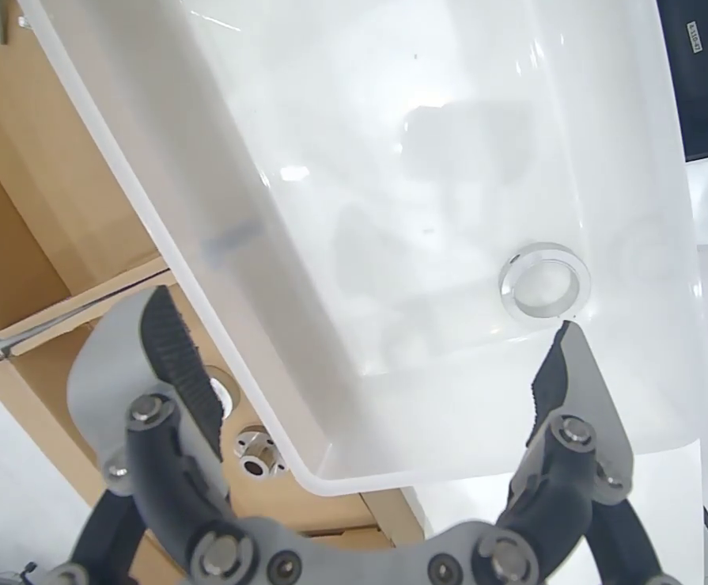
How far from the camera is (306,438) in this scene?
8.31 inches

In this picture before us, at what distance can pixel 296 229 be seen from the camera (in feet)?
0.833

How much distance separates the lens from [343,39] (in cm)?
20.6

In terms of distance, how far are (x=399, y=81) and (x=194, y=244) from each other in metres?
0.139

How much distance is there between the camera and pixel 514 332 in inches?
9.64

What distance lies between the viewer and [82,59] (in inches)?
5.97

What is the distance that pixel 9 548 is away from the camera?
2.330m

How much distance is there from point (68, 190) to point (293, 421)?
249mm

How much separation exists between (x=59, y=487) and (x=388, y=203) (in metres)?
2.424

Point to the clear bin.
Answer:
[344, 80]

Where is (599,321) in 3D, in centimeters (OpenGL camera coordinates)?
(15.3, -1.8, -22.8)

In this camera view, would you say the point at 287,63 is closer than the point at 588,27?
No

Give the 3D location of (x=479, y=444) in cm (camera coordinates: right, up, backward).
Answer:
(6.5, -7.8, -19.0)

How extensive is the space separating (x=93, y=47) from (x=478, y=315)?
0.798 feet

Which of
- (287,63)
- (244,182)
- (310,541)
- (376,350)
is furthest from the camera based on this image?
(376,350)

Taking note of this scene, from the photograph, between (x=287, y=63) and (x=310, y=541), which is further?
(x=287, y=63)

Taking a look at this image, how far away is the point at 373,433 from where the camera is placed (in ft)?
0.803

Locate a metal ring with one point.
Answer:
(509, 280)

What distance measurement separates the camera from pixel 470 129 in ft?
0.680
